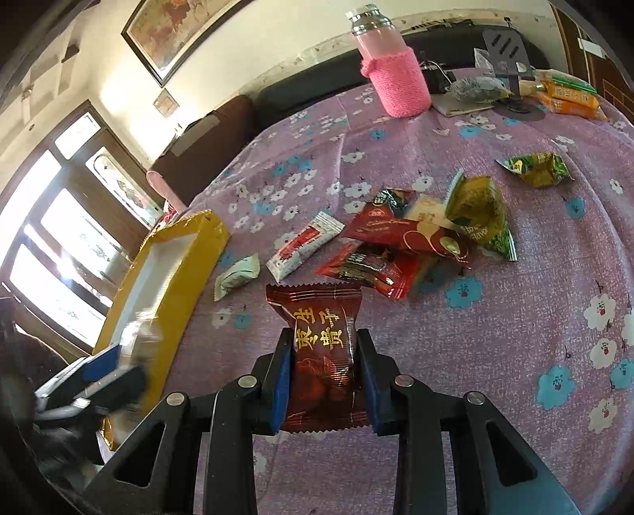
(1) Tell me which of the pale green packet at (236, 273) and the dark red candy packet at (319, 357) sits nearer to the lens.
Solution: the dark red candy packet
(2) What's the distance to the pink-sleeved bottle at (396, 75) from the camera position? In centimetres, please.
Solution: 23.4 centimetres
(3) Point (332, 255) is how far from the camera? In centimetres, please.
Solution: 19.0 centimetres
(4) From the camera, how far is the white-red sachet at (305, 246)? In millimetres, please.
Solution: 195 millimetres
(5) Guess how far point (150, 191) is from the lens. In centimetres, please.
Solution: 254.1 centimetres
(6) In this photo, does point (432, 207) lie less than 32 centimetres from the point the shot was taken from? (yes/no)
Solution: yes
